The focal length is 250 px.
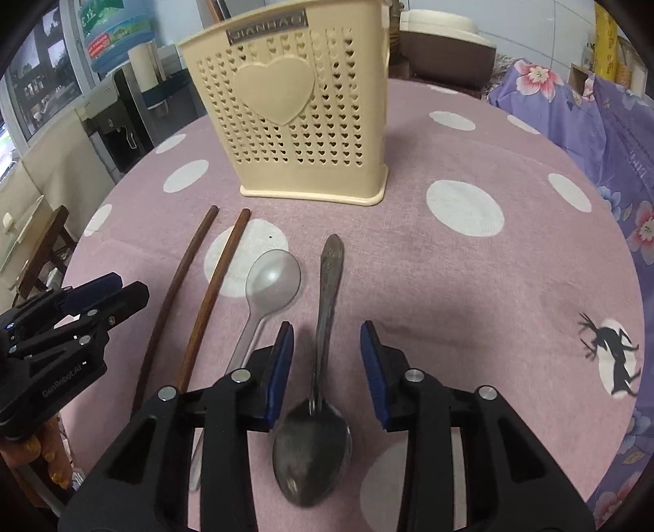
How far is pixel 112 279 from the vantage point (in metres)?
0.137

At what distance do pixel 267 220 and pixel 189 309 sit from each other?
0.094m

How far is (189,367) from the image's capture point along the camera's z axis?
13.3cm

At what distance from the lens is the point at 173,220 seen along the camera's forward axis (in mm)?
225

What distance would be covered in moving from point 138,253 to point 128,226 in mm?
74

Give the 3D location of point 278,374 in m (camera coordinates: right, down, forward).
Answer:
(-0.018, 0.040, 0.085)

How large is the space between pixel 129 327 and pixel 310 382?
158 millimetres

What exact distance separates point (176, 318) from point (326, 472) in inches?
5.56

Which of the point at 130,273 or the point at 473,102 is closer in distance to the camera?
the point at 130,273

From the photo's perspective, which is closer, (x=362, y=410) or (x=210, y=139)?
(x=362, y=410)

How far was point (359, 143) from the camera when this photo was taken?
0.154m

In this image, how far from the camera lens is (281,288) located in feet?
0.522

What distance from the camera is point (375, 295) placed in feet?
0.493

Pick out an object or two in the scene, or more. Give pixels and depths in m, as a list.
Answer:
- pale plastic spoon (274, 278): 0.162 m
- metal spoon (312, 450): 0.089 m
- holder (294, 107): 0.139 m

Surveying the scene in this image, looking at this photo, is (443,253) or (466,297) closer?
(466,297)

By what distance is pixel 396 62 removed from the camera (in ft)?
1.843

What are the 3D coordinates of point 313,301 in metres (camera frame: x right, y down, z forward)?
(-0.008, 0.023, 0.153)

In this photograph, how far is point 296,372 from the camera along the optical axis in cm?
12.8
